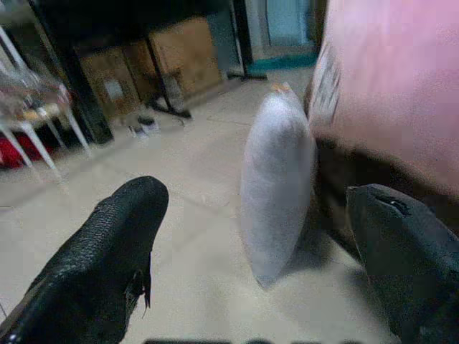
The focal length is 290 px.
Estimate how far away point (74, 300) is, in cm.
5.9
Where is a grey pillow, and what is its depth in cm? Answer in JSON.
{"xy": [276, 186], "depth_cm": 54.6}
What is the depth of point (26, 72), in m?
1.215
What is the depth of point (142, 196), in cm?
8.3
